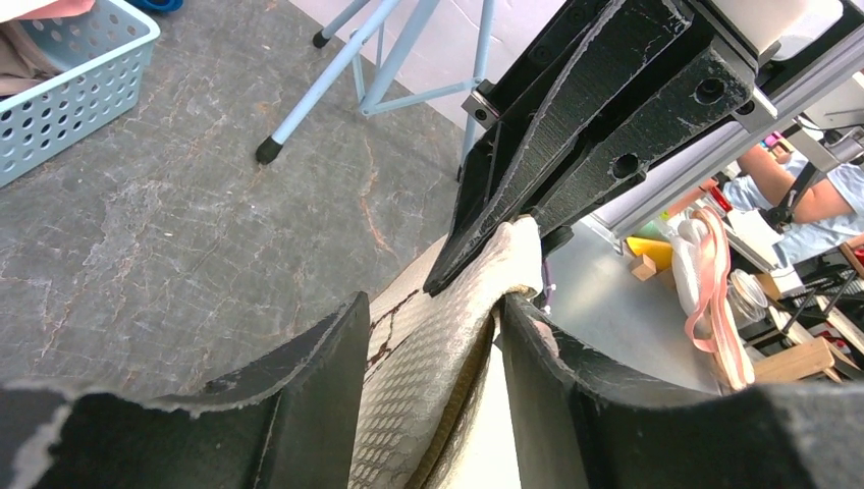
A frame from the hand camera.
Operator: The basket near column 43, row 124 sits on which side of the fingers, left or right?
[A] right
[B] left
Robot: [B]
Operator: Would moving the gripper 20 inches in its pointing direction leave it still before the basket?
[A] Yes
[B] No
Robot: [B]
